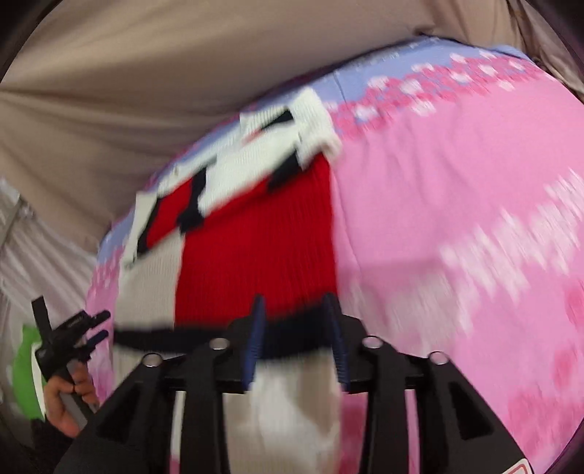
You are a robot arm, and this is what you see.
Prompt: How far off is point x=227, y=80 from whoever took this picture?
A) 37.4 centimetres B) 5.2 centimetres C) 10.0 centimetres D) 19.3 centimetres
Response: A

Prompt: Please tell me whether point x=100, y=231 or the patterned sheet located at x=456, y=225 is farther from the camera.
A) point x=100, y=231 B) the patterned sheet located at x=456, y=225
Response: A

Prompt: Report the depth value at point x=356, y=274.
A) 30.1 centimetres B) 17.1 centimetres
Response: B

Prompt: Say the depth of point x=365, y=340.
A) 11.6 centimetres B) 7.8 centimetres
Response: B

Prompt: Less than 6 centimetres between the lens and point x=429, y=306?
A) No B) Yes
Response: A

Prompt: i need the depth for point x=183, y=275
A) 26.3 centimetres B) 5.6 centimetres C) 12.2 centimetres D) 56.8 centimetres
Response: A

